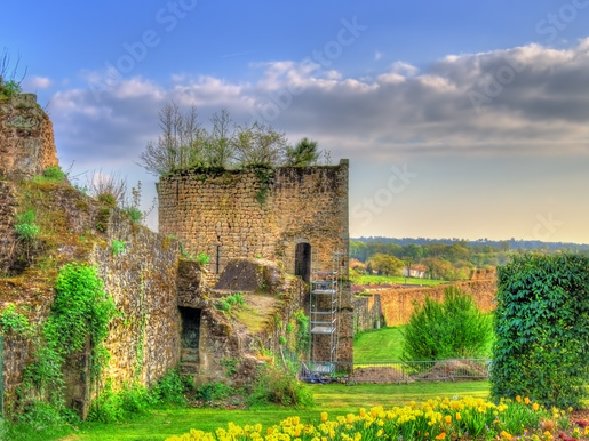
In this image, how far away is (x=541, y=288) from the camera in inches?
536

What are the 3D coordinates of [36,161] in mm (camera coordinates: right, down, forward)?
(-5849, -1336, 16061)

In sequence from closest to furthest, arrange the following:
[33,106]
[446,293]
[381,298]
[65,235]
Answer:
[65,235]
[33,106]
[446,293]
[381,298]

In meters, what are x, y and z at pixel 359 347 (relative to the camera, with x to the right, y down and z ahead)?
(3.13, 6.24, 35.94)

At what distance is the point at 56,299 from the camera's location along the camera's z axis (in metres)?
12.1

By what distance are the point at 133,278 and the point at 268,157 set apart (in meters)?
23.0

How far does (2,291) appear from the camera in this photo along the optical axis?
38.3 feet

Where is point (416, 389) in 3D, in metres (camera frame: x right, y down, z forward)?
(3.39, 4.74, 20.79)

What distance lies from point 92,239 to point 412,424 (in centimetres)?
671

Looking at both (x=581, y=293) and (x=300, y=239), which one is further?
(x=300, y=239)

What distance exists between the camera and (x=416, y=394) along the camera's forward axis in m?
19.3

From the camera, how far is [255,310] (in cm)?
2054

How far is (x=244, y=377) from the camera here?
54.4 feet

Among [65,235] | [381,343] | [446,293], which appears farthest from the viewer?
[381,343]

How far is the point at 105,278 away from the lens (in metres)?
13.6

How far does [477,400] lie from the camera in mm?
11900

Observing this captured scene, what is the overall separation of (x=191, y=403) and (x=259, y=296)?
652cm

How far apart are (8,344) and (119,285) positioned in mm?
3426

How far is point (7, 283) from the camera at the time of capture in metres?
11.9

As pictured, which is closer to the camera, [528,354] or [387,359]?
[528,354]

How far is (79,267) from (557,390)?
28.8 ft

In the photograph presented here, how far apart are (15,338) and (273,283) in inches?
490
